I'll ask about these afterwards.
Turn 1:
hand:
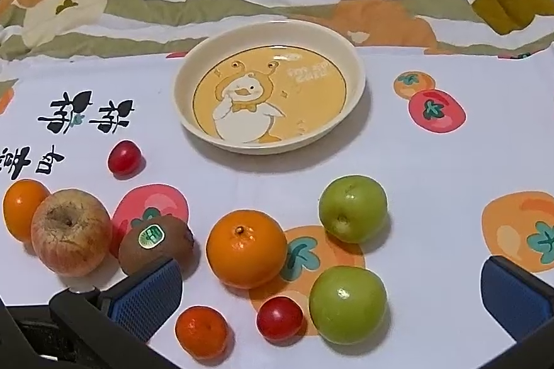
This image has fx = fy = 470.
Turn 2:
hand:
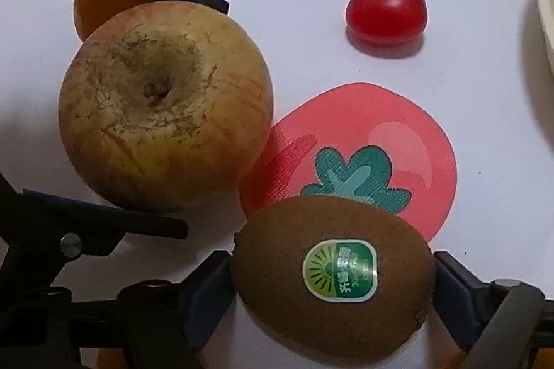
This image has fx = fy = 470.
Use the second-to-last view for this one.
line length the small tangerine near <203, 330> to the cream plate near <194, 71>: 29 centimeters.
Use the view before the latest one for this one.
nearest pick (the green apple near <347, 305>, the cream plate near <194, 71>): The green apple.
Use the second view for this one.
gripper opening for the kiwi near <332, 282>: 6 centimeters.
